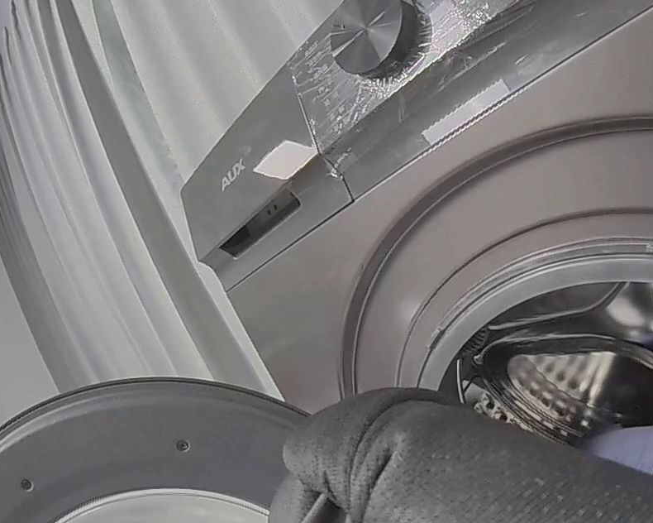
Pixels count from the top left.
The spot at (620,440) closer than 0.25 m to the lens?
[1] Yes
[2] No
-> [2] No
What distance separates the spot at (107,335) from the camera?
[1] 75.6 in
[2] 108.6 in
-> [1] 75.6 in
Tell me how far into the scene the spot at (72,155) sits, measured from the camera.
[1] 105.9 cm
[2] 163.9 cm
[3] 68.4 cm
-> [2] 163.9 cm
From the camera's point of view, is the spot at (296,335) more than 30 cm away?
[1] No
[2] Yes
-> [2] Yes
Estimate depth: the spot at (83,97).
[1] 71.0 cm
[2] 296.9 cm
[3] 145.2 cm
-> [3] 145.2 cm
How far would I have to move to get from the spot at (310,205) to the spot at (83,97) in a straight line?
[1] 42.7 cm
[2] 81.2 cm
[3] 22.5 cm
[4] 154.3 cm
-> [4] 154.3 cm
